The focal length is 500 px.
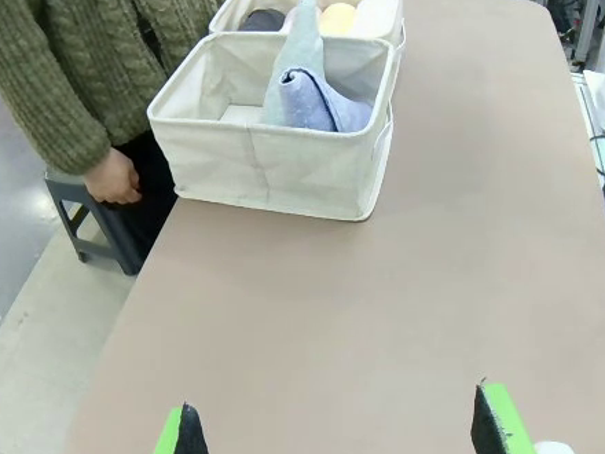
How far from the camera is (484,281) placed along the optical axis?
558mm

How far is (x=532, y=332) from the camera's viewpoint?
511 mm

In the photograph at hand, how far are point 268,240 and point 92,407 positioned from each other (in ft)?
0.959

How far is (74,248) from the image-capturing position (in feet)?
5.959

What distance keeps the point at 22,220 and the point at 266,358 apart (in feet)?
6.159

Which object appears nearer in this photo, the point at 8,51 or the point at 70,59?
the point at 8,51

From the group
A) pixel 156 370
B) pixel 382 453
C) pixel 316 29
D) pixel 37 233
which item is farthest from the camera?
pixel 37 233

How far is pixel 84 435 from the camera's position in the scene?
47.0cm

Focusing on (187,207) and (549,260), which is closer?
(549,260)

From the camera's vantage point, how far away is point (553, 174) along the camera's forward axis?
661 mm

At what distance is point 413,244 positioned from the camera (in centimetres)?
60.0

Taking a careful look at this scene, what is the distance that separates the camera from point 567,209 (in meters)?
0.617

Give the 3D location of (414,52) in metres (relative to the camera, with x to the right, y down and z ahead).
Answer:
(0.208, -0.324, 0.874)

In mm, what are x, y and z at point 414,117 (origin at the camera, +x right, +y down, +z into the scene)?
(174, -171, 753)

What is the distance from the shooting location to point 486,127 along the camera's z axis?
28.74 inches

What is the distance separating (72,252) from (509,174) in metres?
1.666

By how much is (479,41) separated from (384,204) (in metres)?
0.484
